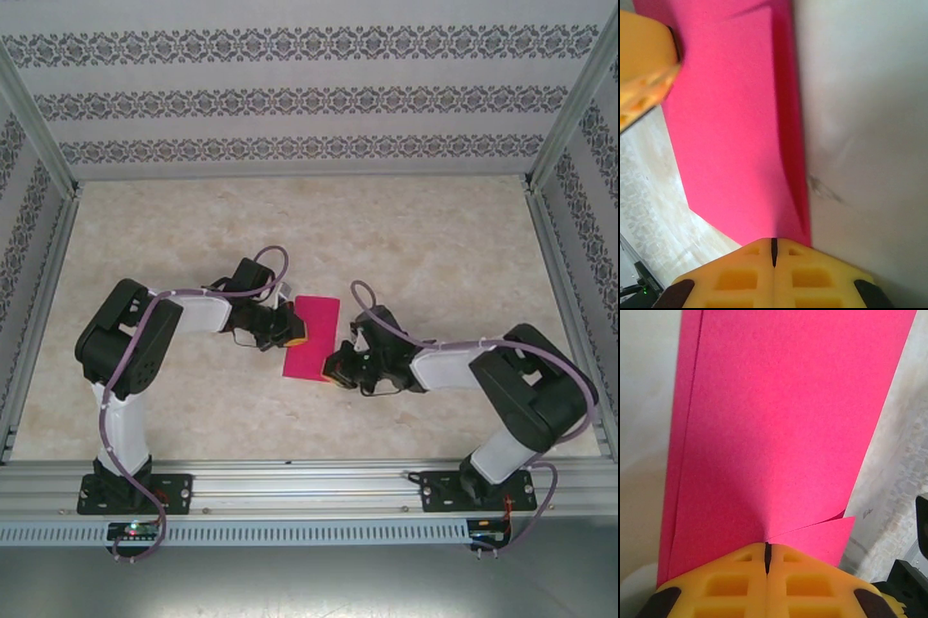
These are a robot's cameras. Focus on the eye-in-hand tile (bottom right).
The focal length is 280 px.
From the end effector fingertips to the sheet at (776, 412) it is 5.0 centimetres.
